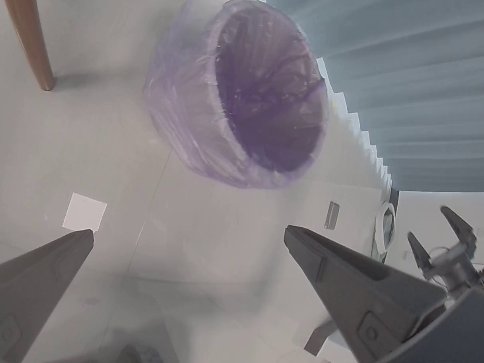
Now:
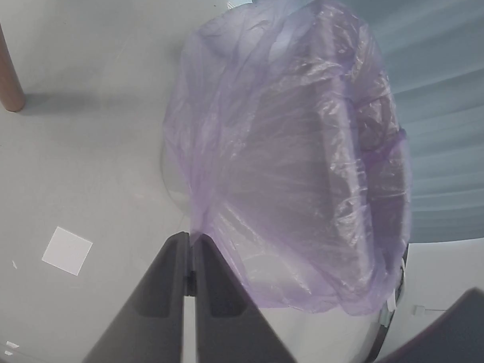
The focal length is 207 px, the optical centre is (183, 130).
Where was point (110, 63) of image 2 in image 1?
[109, 46]
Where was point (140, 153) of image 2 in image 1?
[137, 107]
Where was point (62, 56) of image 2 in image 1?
[73, 46]
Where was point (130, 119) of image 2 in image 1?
[128, 85]
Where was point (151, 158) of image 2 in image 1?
[145, 110]
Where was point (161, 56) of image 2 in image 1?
[145, 35]
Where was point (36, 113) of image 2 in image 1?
[62, 89]
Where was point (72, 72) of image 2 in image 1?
[82, 57]
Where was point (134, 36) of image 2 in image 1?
[123, 22]
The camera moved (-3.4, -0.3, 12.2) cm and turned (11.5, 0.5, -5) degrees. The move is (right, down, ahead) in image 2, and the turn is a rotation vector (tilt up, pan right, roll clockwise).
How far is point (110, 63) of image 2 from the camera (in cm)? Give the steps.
Same point in image 1: (109, 46)
Lens distortion: too large to triangulate
Estimated depth ≈ 28.1 cm
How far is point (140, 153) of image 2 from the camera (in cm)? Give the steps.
Same point in image 1: (137, 107)
Lens distortion: small
Corrected for the turn = (137, 107) rotated by (-11.5, -0.5, 5) degrees = (136, 145)
Parallax in y = 145 - 153 = -8 px, too small to triangulate
Estimated depth ≈ 27.9 cm
